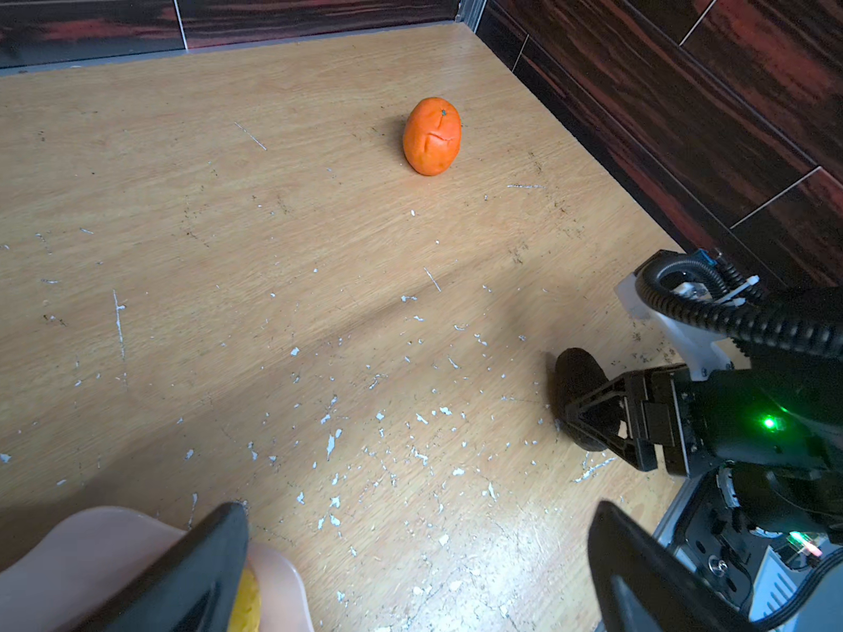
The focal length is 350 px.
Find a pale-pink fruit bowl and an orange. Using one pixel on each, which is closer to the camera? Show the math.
Pale-pink fruit bowl: pixel (78, 553), depth ≈ 17.7 cm
Orange: pixel (432, 137), depth ≈ 40.1 cm
Comparison: 17.7 < 40.1
Closer to the camera: pale-pink fruit bowl
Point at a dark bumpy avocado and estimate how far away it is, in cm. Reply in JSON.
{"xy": [577, 388], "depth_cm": 33.2}
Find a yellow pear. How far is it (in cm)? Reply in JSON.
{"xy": [247, 601], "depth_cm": 17.0}
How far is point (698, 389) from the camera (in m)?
0.23
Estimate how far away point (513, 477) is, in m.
0.32
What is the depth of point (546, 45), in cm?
59.0
